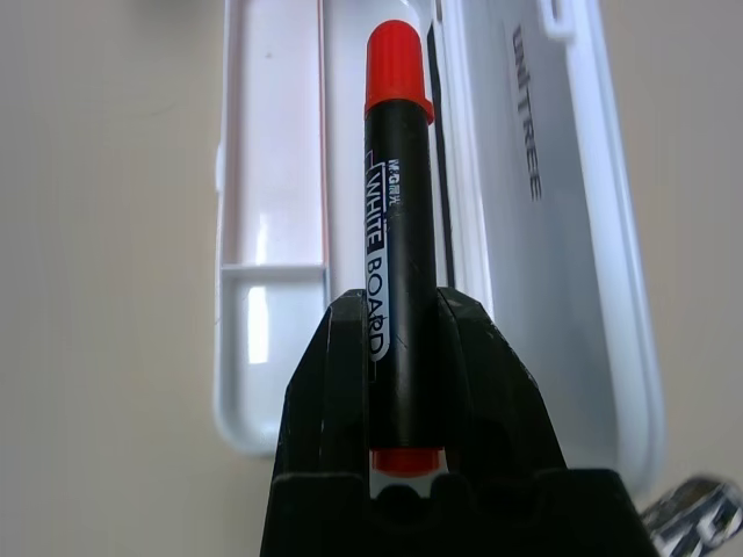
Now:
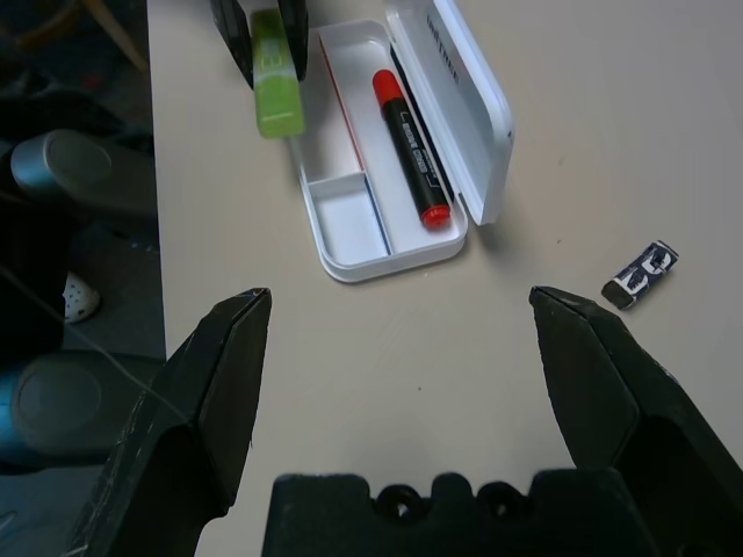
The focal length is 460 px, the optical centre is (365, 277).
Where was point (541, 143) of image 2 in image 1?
hidden
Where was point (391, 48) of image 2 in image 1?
[432, 30]
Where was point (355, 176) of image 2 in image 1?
[310, 269]
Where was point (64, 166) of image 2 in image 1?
out of view
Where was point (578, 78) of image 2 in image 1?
[692, 161]
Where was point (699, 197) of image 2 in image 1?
out of view
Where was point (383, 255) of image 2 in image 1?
hidden
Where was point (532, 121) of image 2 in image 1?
hidden
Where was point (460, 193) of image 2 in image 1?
hidden
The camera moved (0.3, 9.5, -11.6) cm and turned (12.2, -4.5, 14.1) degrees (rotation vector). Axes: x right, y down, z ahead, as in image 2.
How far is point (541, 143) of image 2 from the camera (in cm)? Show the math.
In image 1: hidden, so can't triangulate
Estimated depth ≈ 30.1 cm
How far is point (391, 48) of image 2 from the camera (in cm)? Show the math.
In image 1: (432, 30)
Lens distortion: small
With the camera's turn undone = (432, 30) rotated by (-12.2, 4.5, -14.1) degrees = (415, 130)
Disparity in y = 130 − 48 = 82 px
Pixels from centre = 130 − 277 = -147 px
Depth = (focal length × move down − pixels from centre × move ahead) ÷ disparity = (460 × 9.5 − (-147) × (-11.6)) ÷ 82 = (4370 − 1705.2) ÷ 82 = 2664.8 ÷ 82 = 32.5 cm
